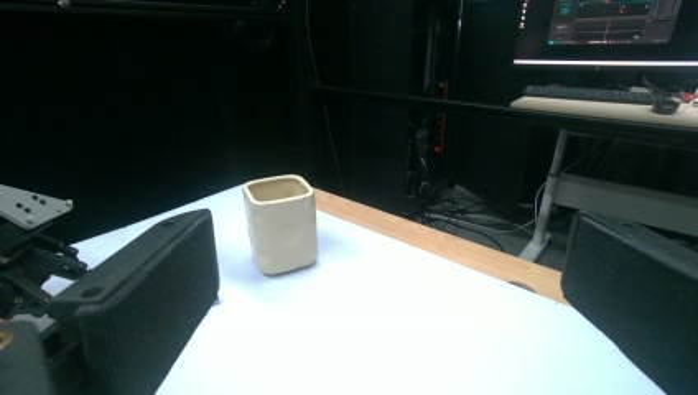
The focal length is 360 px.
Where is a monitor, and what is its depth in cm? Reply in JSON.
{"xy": [614, 28], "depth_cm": 131.1}
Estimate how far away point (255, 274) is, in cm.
47.4
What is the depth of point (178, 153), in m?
1.330
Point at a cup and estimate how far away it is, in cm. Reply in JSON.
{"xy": [280, 224], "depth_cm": 43.5}
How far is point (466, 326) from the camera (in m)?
0.387
